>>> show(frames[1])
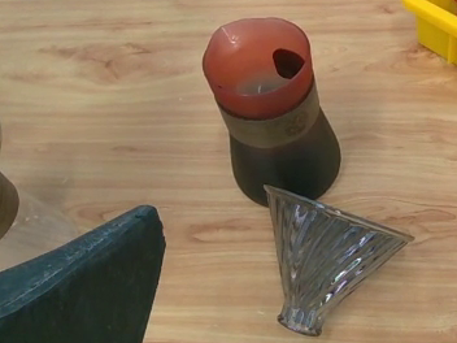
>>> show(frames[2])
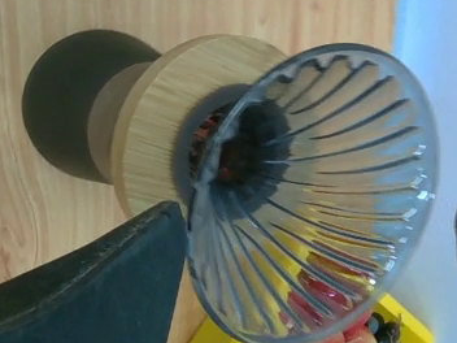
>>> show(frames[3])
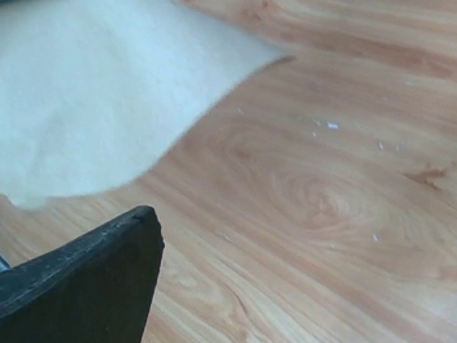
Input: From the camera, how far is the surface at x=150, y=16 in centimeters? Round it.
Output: About 16 centimeters.
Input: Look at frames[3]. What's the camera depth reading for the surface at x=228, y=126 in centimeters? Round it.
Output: About 40 centimeters.
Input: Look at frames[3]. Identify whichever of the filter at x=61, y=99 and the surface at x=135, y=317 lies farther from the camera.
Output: The filter at x=61, y=99.
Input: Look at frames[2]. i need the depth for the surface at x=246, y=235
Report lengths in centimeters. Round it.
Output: About 25 centimeters.
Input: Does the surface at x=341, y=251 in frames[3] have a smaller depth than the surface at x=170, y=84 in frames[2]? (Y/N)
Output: N.
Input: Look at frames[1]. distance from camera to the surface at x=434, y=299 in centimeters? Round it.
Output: About 38 centimeters.
